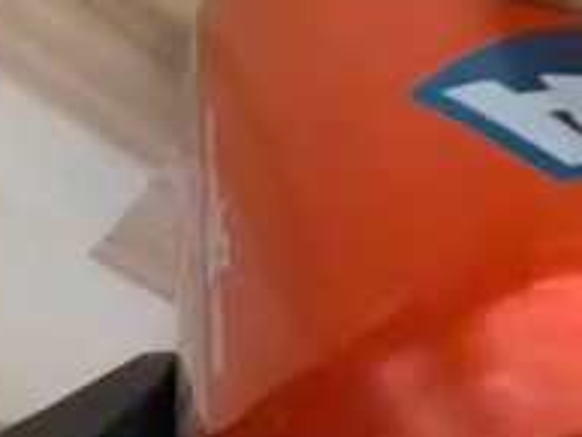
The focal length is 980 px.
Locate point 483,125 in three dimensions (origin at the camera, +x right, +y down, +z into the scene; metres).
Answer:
(0.018, -0.008, 0.089)

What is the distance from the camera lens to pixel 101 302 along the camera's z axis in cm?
20.1

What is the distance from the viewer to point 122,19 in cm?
17.1

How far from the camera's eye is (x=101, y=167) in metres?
0.18

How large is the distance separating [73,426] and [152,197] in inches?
4.12

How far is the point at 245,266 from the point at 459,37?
34 mm

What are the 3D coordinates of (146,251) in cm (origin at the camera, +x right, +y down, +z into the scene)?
(-2.6, 0.6, 19.5)

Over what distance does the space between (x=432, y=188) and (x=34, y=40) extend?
108mm

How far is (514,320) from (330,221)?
0.072ft

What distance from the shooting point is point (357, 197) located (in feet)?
0.29

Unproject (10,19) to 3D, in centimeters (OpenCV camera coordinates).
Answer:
(-4.5, -3.2, 17.1)

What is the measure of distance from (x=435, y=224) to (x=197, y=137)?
0.166 ft

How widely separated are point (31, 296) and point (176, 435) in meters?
0.11

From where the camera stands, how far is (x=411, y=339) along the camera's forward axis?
72mm

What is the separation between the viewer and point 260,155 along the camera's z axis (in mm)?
103

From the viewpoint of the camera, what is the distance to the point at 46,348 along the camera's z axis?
0.21 m

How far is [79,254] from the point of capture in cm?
19.5

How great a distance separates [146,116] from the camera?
0.18m
